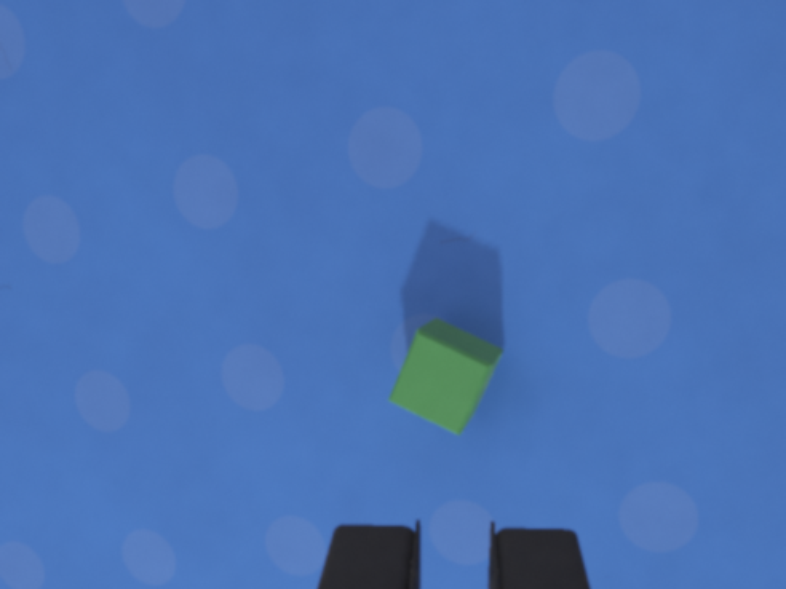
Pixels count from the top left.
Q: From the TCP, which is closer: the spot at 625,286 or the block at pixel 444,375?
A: the block at pixel 444,375
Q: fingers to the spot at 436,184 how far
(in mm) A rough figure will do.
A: 112 mm
